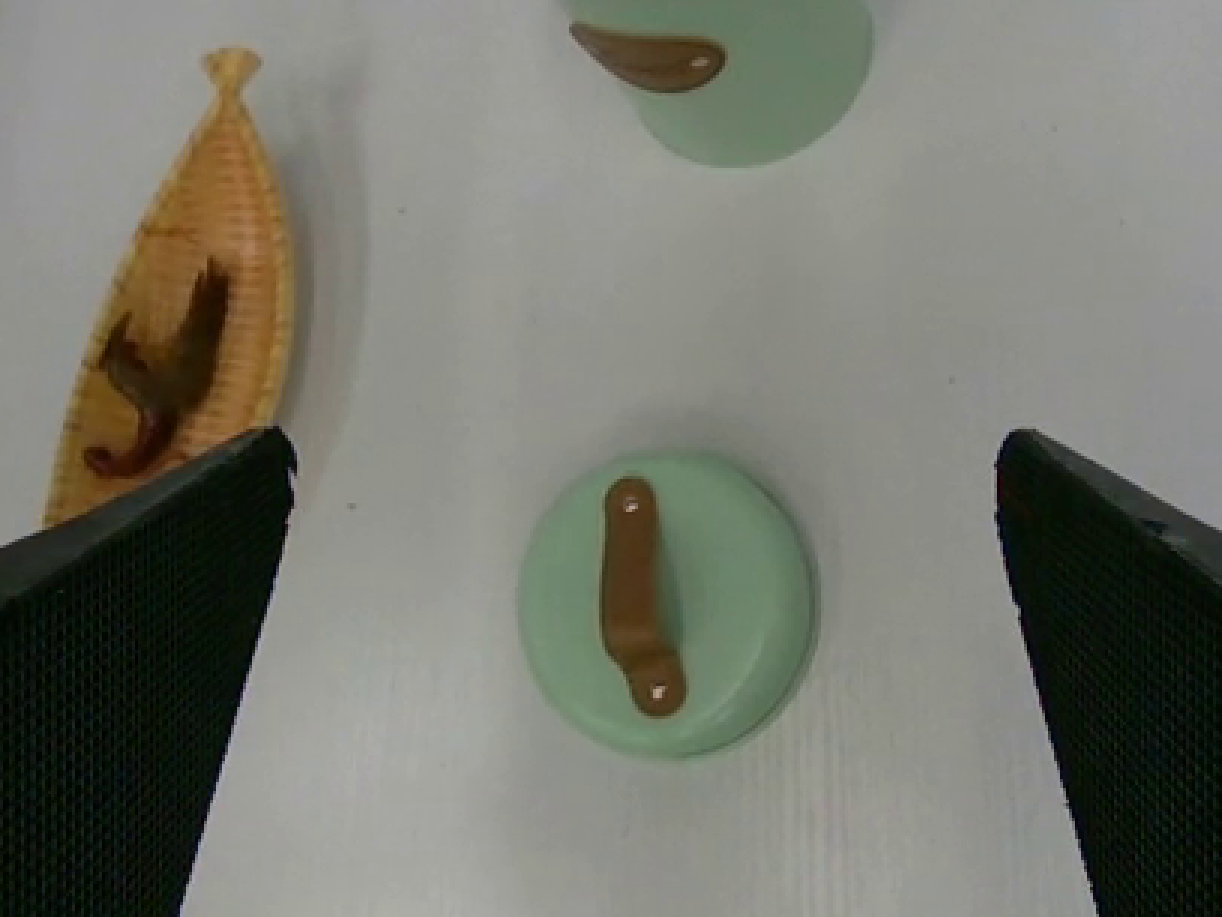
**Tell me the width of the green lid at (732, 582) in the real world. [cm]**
roughly 10.6 centimetres

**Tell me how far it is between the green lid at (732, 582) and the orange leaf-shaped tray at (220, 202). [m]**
Best guess: 0.297 metres.

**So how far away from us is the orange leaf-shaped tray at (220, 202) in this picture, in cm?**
Roughly 53.3 centimetres from the viewpoint.

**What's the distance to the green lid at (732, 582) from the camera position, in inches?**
Its depth is about 15.7 inches.

